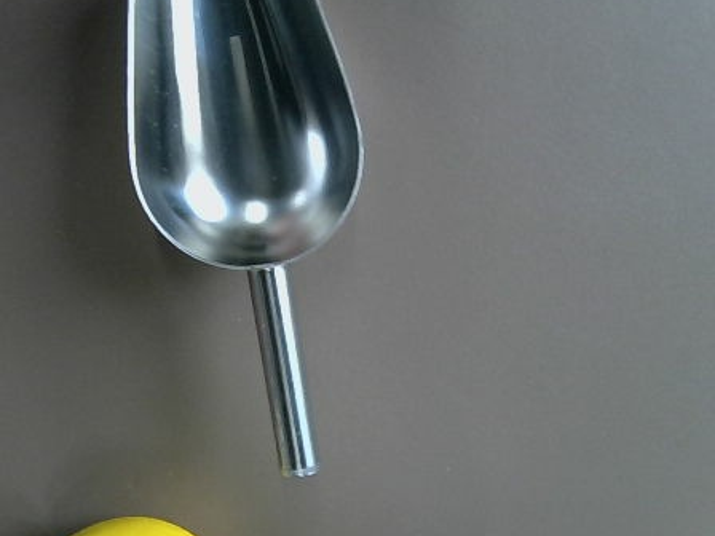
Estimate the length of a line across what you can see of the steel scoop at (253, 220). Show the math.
True span ≈ 8.0 cm
Edges: (152, 220), (340, 220)
Span in the image = 340 - 152 = 188 px
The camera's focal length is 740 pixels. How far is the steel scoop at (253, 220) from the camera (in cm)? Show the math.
Depth = focal length × true span / span in the image = 740 × 8.0 / 188 = 31.5 cm
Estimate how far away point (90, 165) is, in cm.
34.8
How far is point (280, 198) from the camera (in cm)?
33.6
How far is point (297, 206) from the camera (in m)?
0.333
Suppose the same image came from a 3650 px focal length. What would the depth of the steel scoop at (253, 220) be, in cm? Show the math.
Depth = focal length × true span / span in the image = 3650 × 8.0 / 188 = 155.3 cm
